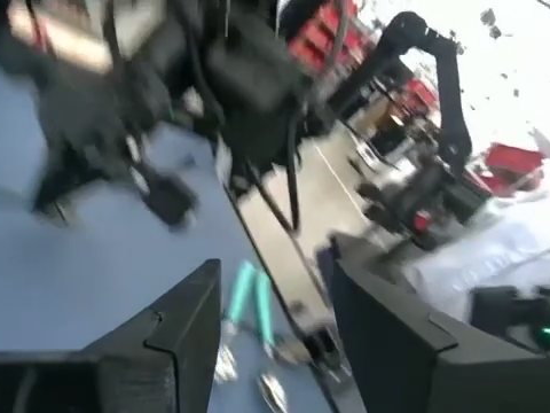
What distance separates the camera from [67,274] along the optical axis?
0.325m

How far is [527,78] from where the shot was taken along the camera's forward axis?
376.6 cm

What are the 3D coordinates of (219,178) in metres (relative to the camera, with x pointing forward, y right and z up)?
(0.639, -0.098, 0.048)

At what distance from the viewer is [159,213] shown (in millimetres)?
264

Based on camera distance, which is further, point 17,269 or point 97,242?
point 97,242

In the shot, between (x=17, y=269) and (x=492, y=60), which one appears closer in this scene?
(x=17, y=269)

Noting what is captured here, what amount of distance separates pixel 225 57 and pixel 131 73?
6.7 centimetres

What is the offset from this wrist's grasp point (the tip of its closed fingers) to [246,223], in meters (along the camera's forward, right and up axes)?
(0.505, -0.049, -0.007)

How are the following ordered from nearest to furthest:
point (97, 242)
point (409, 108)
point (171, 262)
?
point (97, 242)
point (171, 262)
point (409, 108)

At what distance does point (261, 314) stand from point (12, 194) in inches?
12.21

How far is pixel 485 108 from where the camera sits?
3.925 meters

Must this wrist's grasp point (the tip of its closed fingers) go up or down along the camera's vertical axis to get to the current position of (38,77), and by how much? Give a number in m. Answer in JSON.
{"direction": "up", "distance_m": 0.116}

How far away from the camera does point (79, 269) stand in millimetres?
338

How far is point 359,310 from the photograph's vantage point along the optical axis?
8.7cm

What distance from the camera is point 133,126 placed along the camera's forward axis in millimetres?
220

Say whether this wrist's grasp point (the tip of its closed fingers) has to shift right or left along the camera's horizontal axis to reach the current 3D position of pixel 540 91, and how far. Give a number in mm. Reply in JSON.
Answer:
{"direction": "right", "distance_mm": 2473}

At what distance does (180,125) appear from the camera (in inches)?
26.05

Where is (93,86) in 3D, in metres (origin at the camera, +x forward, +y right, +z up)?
(0.213, -0.109, 0.072)

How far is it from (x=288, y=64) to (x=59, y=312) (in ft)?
0.883

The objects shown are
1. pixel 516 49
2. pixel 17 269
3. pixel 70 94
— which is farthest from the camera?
pixel 516 49

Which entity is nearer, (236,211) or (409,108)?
(236,211)

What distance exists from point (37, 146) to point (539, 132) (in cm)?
419.4

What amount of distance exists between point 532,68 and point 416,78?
45.26 inches

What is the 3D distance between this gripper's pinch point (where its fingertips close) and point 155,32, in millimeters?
218

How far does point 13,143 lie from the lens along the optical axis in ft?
1.221

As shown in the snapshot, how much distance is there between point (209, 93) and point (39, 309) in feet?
0.729

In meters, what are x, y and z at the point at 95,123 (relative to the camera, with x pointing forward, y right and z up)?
(0.209, -0.105, 0.049)
